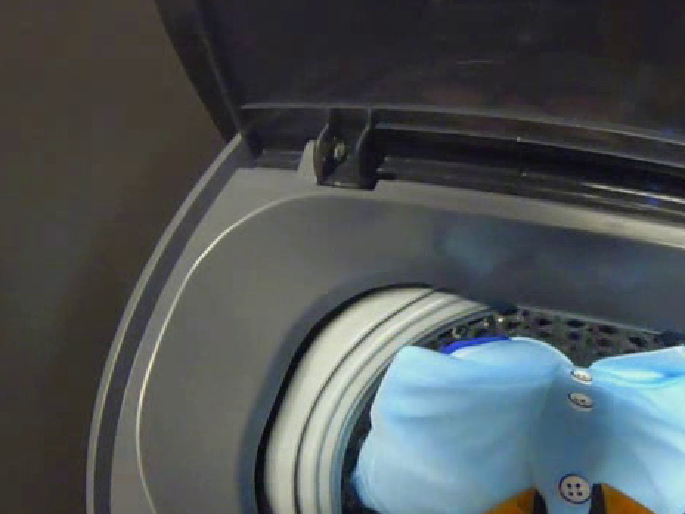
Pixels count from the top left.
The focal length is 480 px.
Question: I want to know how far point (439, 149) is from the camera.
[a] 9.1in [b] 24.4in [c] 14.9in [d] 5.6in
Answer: a

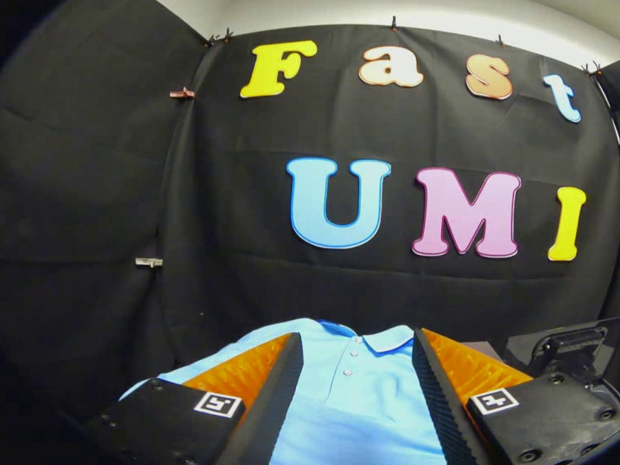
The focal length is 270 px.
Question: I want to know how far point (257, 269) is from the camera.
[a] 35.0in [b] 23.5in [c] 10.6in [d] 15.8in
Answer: a

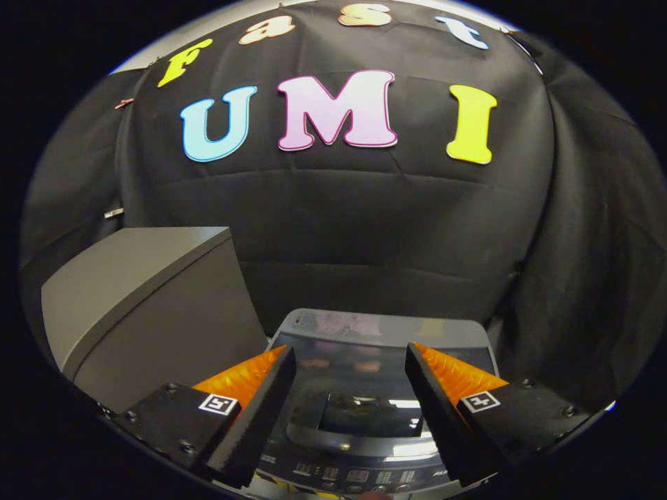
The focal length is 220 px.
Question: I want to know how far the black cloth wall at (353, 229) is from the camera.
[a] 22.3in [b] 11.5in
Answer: a

